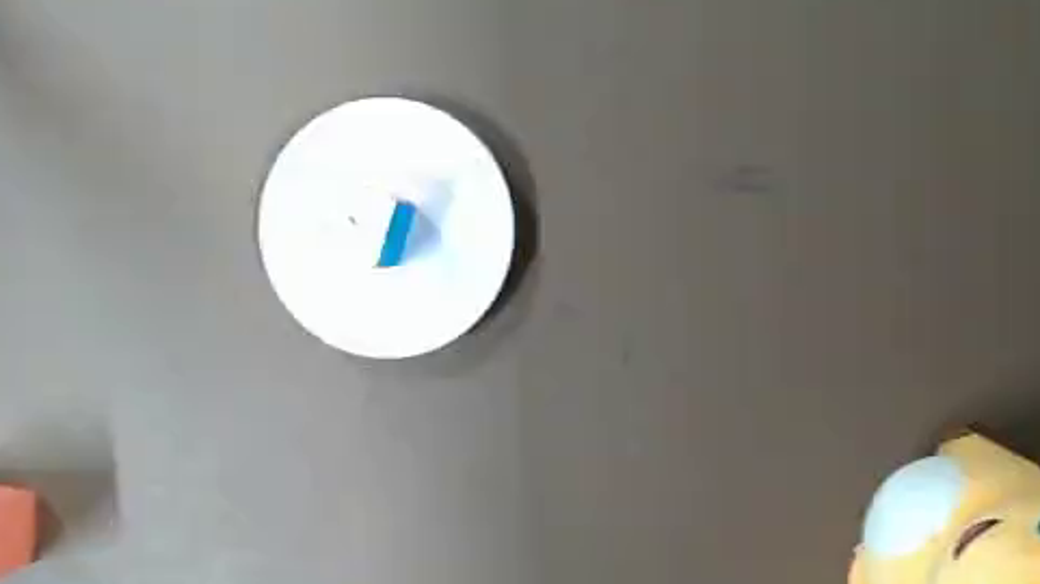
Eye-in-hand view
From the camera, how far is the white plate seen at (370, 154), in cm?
60.1 centimeters
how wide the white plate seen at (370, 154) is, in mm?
185 millimeters
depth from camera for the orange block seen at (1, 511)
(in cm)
61.4 centimeters
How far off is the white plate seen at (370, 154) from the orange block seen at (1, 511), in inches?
15.0 inches
